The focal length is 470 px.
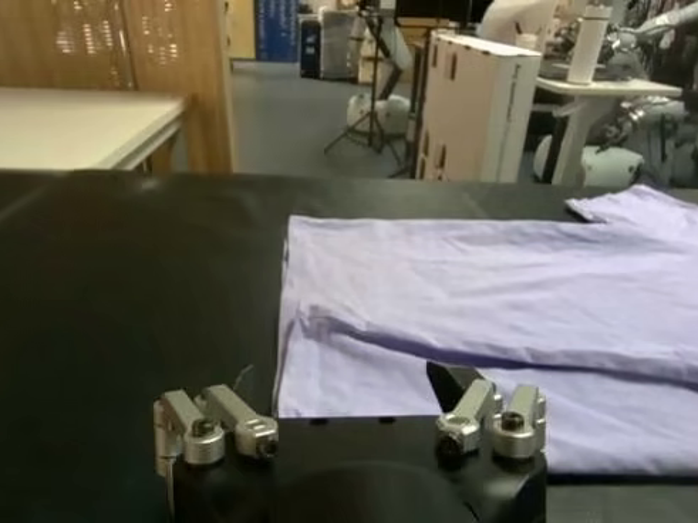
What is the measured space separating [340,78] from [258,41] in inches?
60.04

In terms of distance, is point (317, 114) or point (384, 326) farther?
point (317, 114)

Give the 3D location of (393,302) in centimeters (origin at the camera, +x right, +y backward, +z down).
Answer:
(3.4, -36.8, 3.2)

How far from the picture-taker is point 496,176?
4.362 ft

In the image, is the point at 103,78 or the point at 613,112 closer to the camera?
the point at 103,78

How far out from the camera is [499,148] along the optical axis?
129.5 cm

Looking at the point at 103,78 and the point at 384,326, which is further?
the point at 103,78

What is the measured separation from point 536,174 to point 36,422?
3101 millimetres

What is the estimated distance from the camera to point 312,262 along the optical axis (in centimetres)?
41.1

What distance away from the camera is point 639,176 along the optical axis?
272.6 cm

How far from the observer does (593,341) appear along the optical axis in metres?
0.34

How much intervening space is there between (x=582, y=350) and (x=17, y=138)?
0.84 metres

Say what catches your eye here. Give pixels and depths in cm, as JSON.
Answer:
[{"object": "T-shirt", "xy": [523, 286], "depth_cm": 39.7}]

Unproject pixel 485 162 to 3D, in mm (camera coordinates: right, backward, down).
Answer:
(377, -1315, -274)

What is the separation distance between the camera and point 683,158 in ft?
10.49

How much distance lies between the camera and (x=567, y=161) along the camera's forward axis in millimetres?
1519

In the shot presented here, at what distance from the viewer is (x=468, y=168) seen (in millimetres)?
1437

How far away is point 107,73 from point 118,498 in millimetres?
1319
